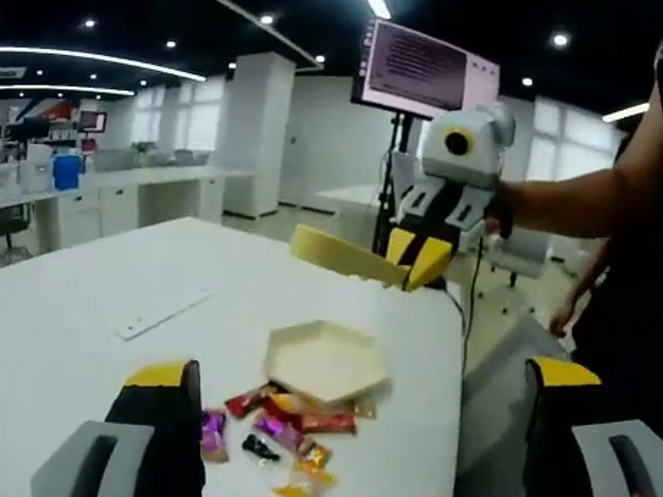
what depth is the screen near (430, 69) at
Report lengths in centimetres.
Somewhere near 91.7cm.

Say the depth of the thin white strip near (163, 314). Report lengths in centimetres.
About 57.2cm.

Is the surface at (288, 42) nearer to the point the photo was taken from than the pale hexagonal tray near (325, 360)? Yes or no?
no

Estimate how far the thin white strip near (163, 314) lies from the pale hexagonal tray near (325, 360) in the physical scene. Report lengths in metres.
roughly 0.356m

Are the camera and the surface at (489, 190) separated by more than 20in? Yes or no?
no

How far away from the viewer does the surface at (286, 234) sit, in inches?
157.4in, roughly.

